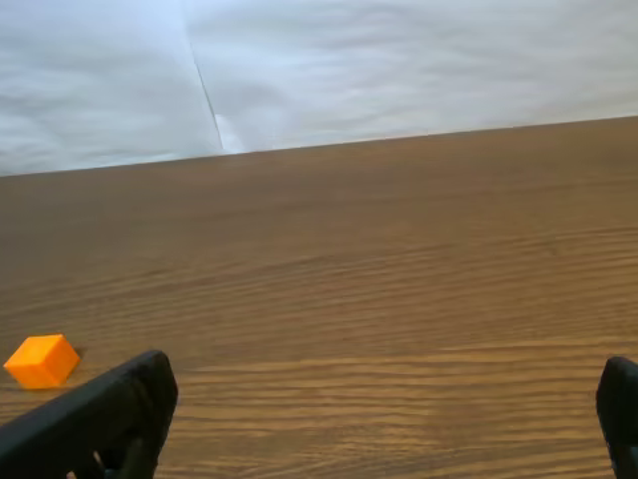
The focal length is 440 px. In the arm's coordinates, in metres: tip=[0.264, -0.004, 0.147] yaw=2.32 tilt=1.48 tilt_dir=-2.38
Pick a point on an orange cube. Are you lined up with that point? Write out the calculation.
Orange cube: at (41, 363)
Where the gripper would land, going straight down: below the image
Gap right in the image: about -0.252 m
Gap up in the image: about 0.130 m
Image right, in the arm's axes = (cos(yaw), sin(yaw)) = (cos(2.32), sin(2.32)) = (-0.681, 0.732)
Image up, in the arm's axes = (-sin(yaw), cos(yaw)) = (-0.732, -0.681)
Move = gap right * image right + gap up * image up = -0.252 * (-0.681, 0.732) + 0.130 * (-0.732, -0.681) = (0.076, -0.273) m
Target = tip + move = (0.264, -0.004) + (0.076, -0.273) = (0.340, -0.277) m
Distance to move = sqrt(0.076^2 + (-0.273)^2) = 0.283 m
Lined up (within 0.02 m)? 0.283 >= 0.02, so no
